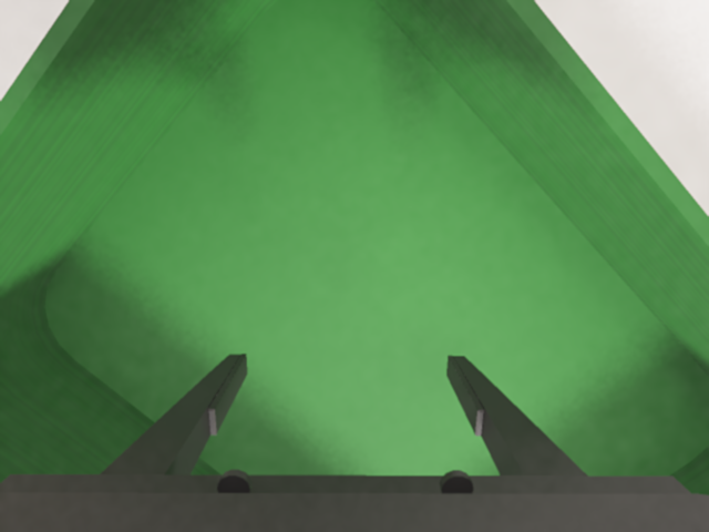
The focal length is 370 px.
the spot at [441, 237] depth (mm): 163
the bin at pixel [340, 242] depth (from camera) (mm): 164
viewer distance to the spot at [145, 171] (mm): 159
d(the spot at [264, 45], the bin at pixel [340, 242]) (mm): 83
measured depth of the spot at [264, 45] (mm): 146
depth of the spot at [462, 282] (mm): 168
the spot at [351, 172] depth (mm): 157
